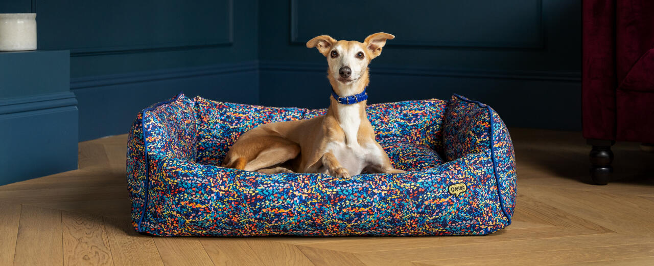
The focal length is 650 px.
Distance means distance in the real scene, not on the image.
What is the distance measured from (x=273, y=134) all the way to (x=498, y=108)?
251cm

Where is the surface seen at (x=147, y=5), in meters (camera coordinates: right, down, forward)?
(-1.27, -0.90, 4.59)

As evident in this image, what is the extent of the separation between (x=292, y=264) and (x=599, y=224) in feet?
3.95

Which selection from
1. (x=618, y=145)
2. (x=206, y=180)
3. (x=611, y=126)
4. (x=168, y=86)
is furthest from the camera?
(x=168, y=86)

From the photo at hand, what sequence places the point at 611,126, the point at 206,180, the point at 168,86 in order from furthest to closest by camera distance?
the point at 168,86 → the point at 611,126 → the point at 206,180

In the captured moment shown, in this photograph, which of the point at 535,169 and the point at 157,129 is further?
the point at 535,169

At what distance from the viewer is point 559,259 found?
205cm

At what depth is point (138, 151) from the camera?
2.34 meters

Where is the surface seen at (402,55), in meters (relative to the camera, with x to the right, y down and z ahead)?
(0.60, -0.62, 5.16)

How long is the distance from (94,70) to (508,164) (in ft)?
9.66

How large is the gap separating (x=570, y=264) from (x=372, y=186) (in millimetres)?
662

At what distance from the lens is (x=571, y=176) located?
128 inches

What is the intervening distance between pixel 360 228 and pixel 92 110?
2705 millimetres

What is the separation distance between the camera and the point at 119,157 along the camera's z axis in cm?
371

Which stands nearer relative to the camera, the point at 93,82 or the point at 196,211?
the point at 196,211

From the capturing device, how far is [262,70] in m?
5.71

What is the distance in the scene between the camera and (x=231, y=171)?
7.16 ft

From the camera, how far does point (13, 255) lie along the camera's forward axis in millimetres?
2082

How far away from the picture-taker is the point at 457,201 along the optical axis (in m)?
2.21

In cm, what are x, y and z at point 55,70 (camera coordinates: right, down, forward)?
(-139, -32, 331)

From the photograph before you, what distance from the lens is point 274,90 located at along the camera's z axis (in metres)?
5.68

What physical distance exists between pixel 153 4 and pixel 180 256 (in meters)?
2.99
